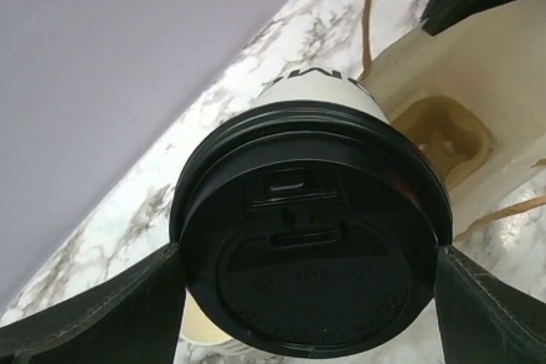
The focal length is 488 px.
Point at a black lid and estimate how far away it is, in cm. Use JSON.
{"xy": [310, 260], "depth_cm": 13.9}
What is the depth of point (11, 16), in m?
0.51
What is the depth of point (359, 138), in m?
0.14
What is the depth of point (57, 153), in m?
0.62
